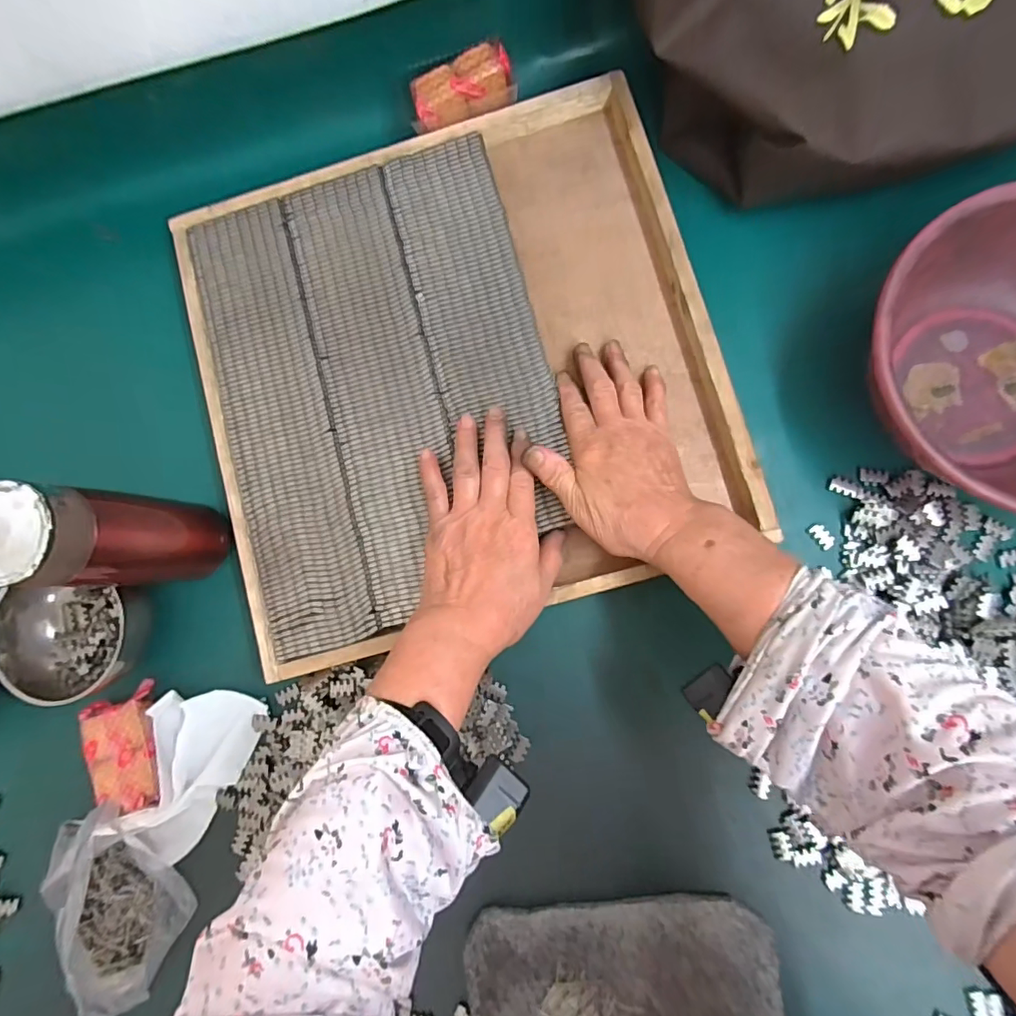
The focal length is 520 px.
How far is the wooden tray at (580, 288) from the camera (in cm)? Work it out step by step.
Endpoints: (217, 467), (710, 318)
Real size ~ 41.7 cm
Size in the image = sqrt((710 - 217)**2 + (467 - 318)**2) = 515 px
Depth = focal length * real size / size in the image = 520 * 41.7 / 515 = 42.1 cm
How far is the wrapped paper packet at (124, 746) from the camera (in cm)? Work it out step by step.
Endpoints: (142, 680), (148, 807)
Real size ~ 10.1 cm
Size in the image = sqrt((148 - 142)**2 + (807 - 680)**2) = 127 px
Depth = focal length * real size / size in the image = 520 * 10.1 / 127 = 41.4 cm
